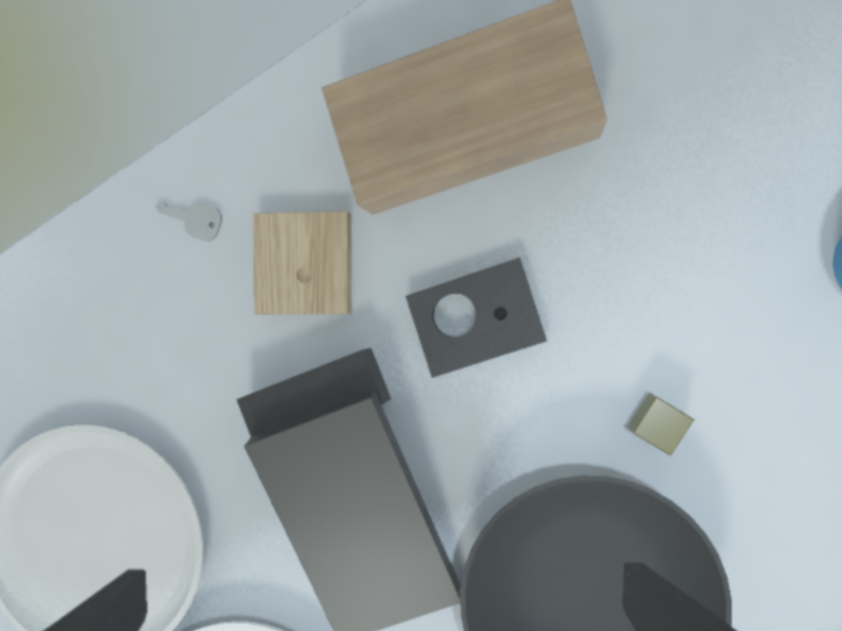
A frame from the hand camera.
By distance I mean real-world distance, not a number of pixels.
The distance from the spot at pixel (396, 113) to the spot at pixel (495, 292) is 0.117 m.
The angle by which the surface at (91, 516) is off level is 0°.
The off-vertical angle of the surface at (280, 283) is 90°.
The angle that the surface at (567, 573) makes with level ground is 0°.
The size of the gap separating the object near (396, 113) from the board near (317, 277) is 0.013 m.
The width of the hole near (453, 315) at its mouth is 0.026 m.
